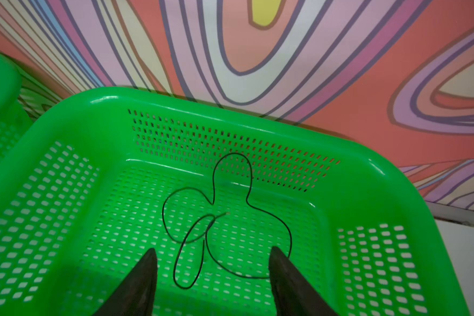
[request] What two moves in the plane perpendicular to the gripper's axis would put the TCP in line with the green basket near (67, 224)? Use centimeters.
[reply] left by 15.6, down by 6.8
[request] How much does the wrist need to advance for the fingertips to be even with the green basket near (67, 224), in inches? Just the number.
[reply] 3.4
